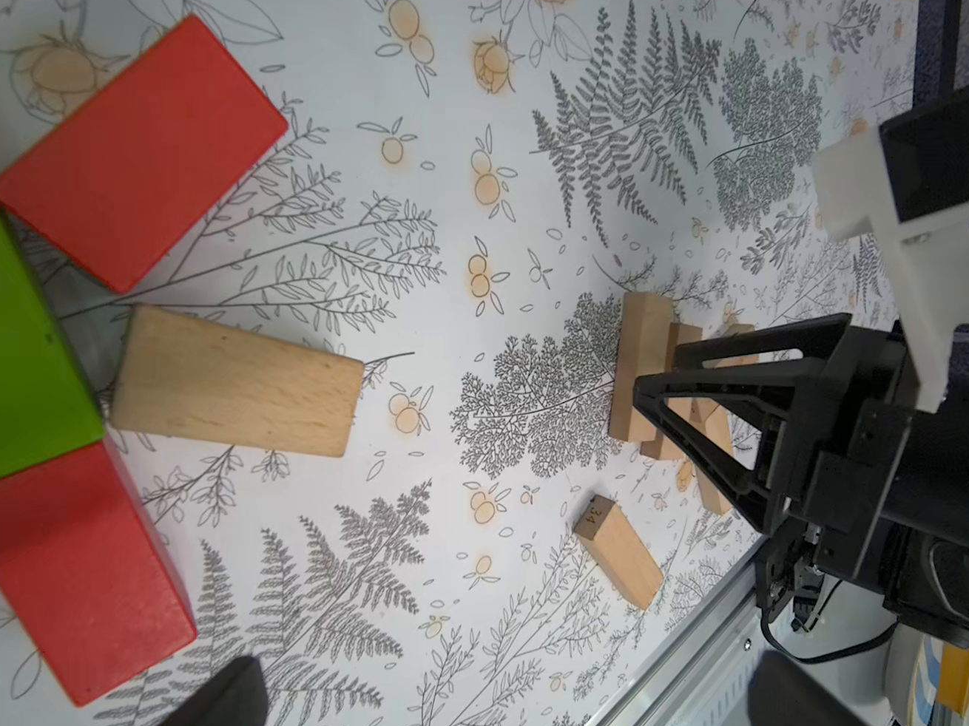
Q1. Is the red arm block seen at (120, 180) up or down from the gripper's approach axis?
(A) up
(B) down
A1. A

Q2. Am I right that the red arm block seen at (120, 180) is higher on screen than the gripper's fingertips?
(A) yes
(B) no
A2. A

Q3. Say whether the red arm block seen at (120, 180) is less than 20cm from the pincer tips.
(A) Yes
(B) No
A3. A

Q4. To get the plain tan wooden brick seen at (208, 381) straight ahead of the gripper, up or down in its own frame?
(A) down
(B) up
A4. B

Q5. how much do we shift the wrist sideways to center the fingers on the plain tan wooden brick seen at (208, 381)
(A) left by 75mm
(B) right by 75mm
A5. A

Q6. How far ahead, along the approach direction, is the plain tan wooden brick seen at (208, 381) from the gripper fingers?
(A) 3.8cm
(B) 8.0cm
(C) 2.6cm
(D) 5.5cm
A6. D

